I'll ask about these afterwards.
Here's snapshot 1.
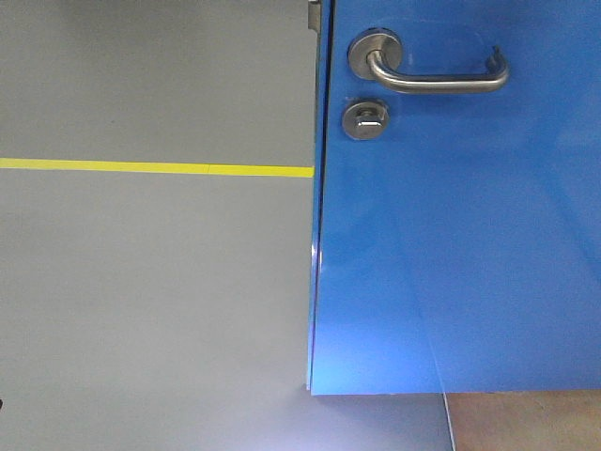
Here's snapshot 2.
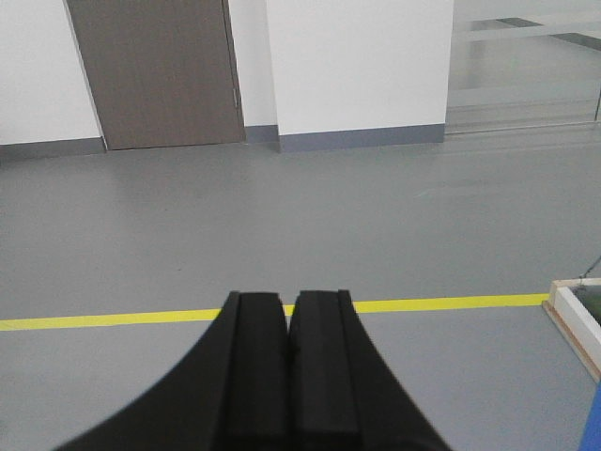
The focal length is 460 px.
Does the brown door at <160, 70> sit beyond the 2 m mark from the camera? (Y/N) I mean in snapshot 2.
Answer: Y.
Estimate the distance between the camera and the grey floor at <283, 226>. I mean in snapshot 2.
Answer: 1.9 m.
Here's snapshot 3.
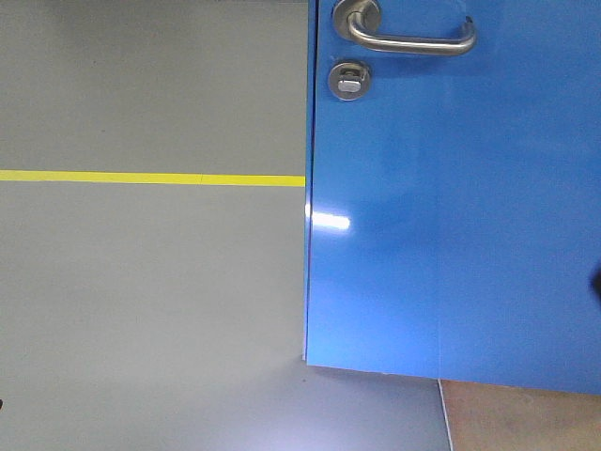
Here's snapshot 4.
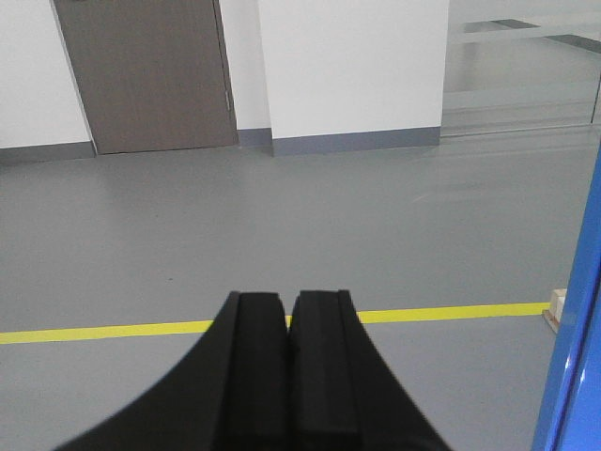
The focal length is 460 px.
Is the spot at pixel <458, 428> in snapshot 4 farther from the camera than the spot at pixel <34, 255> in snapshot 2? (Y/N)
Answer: N.
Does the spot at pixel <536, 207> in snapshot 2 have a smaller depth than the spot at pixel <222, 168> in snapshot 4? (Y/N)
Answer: Y.
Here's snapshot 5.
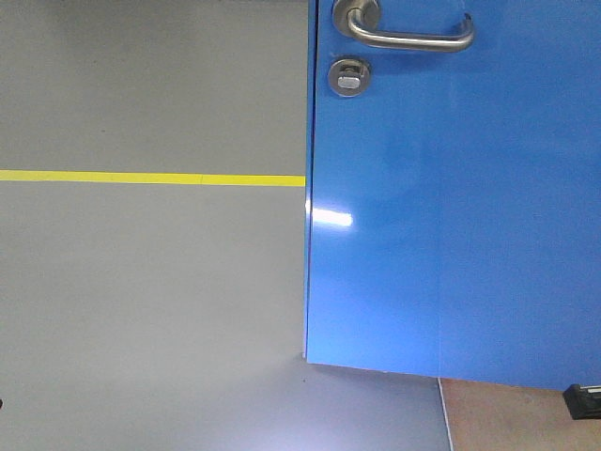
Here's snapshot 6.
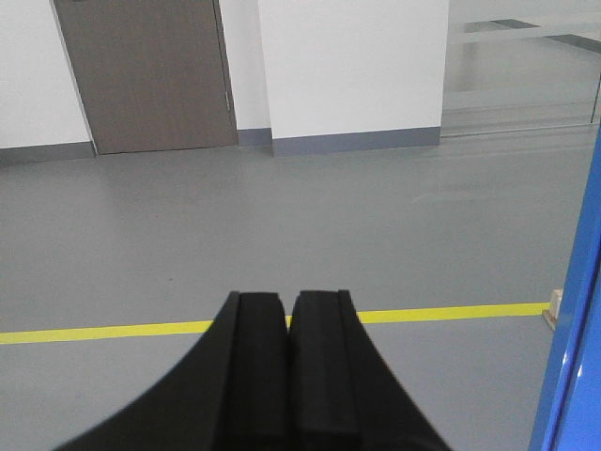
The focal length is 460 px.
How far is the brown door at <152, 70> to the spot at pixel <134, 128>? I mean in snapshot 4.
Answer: 0.4 m.
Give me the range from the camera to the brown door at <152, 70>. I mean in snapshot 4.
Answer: 2.7 m.
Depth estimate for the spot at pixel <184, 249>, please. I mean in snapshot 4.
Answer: 1.9 m.
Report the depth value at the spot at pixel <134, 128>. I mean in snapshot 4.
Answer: 2.9 m.
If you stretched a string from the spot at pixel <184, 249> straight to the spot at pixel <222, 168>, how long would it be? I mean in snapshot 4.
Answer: 0.8 m.
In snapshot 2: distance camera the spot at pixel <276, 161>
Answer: 2.6 m.
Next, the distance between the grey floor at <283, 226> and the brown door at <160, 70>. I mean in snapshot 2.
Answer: 1.4 m.
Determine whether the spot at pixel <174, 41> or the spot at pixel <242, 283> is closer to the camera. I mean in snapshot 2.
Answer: The spot at pixel <242, 283>.
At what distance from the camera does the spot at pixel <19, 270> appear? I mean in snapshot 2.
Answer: 1.8 m.
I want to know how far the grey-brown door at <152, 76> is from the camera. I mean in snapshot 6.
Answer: 2.7 m.
